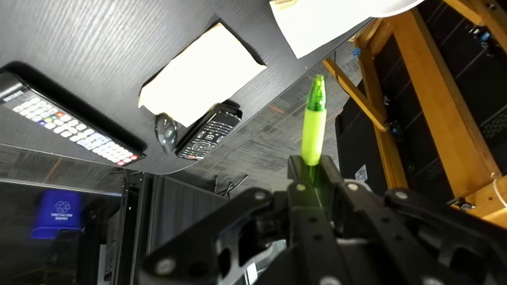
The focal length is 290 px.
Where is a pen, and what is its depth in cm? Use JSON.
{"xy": [313, 136], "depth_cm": 15.3}
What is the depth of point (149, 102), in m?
0.415
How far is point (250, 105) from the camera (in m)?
0.482
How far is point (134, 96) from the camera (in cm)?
40.6
